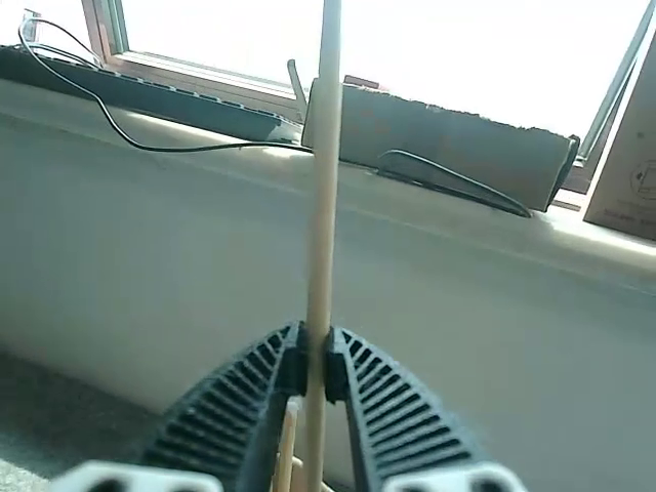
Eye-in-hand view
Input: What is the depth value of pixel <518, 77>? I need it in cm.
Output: Around 60.6 cm.
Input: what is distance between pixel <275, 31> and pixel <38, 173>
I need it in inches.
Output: Approximately 15.7 in.
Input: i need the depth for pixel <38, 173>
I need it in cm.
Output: Roughly 43.0 cm.
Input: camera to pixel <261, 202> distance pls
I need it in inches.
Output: 14.9 in, roughly.
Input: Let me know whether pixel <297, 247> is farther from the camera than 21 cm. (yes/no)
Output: Yes
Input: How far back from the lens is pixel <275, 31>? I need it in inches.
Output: Maybe 26.8 in.
